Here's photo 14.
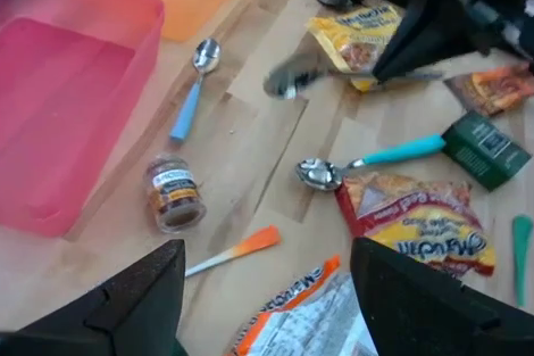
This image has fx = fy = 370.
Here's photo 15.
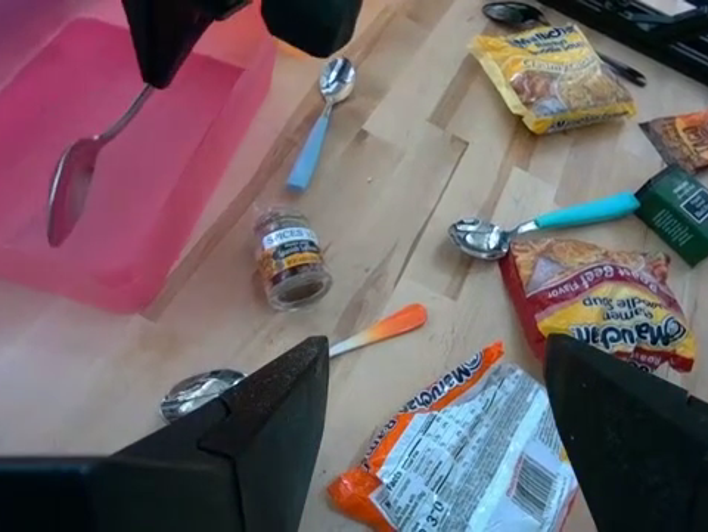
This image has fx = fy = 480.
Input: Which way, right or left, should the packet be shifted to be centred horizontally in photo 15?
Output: left
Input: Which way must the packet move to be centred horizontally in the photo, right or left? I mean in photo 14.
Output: left
